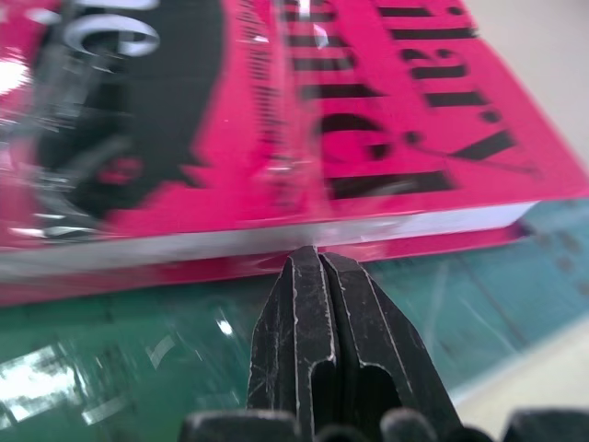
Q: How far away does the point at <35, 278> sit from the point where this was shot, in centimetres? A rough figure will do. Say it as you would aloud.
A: Nine centimetres.
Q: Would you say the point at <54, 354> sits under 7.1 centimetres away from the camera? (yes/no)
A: No.
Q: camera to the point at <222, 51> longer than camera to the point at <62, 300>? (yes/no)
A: Yes.
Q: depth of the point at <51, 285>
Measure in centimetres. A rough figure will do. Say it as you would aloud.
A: Ten centimetres.
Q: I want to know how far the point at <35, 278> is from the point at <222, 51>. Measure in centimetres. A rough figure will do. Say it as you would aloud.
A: Nine centimetres.
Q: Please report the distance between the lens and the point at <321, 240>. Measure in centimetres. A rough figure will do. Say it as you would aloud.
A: Eleven centimetres.
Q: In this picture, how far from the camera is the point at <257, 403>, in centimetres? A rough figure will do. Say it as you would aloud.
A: Six centimetres.
